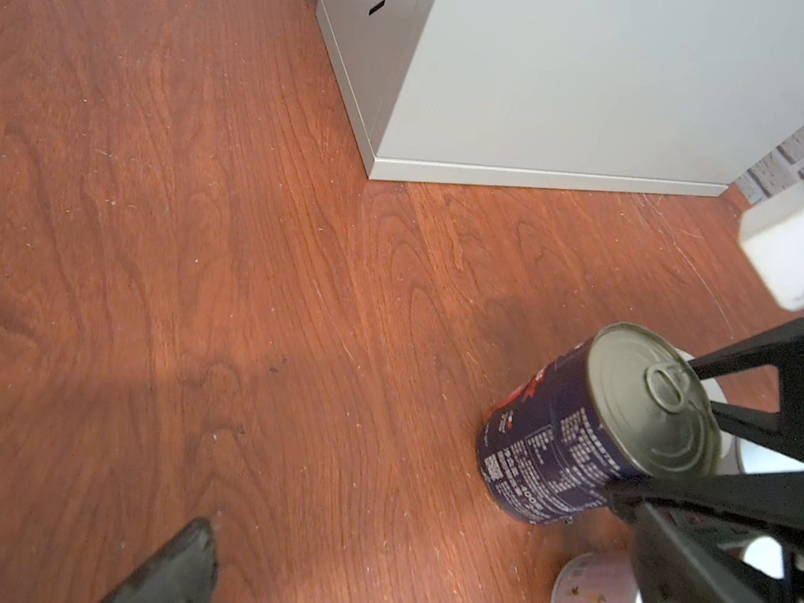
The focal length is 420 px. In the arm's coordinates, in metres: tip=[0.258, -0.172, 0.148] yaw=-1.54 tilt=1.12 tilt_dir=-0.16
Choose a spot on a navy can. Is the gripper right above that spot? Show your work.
Navy can: at (610, 417)
Where the gripper would land: (311, 581)
Gap right in the picture ≈ 0.100 m
Gap up in the picture ≈ 0.052 m
Picture right, in the arm's axes = (cos(yaw), sin(yaw)) = (cos(-1.54), sin(-1.54)) = (0.031, -1.000)
Picture up, in the arm's axes = (-sin(yaw), cos(yaw)) = (1.000, 0.031)
Move = gap right * picture right + gap up * picture up = 0.100 * (0.031, -1.000) + 0.052 * (1.000, 0.031) = (0.055, -0.098) m
Target = tip + move = (0.258, -0.172) + (0.055, -0.098) = (0.313, -0.270) m
Distance to move = sqrt(0.055^2 + (-0.098)^2) = 0.112 m
Lined up (within 0.02 m)? 0.112 >= 0.02, so no
